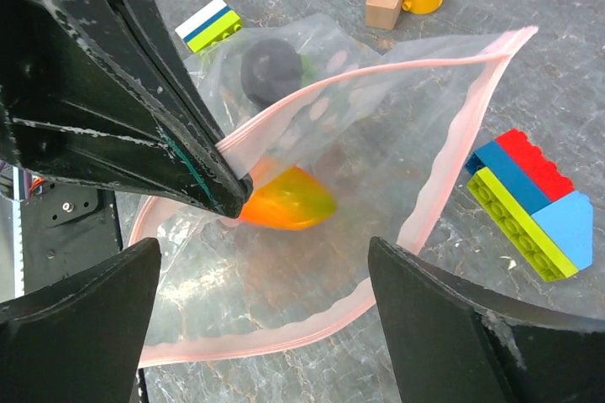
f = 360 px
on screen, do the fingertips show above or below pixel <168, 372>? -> Above
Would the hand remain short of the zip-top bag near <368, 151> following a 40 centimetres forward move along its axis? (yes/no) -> No
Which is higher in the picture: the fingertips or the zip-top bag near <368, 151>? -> The zip-top bag near <368, 151>
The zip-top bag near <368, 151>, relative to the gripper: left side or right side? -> right
